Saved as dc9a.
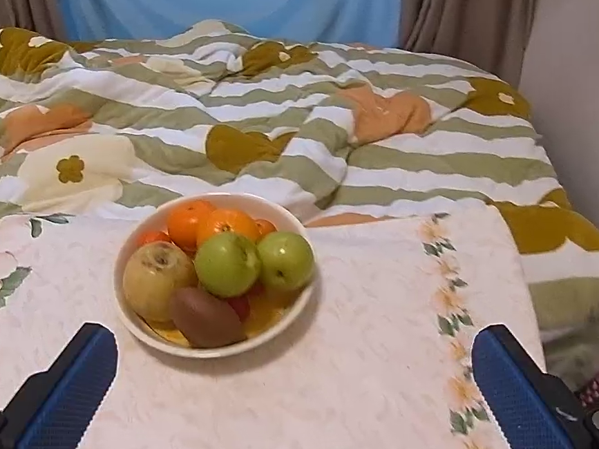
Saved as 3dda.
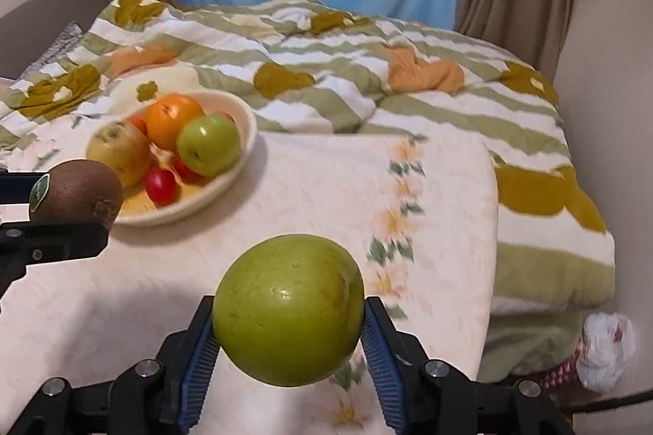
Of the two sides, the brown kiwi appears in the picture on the left.
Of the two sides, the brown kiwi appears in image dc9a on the left.
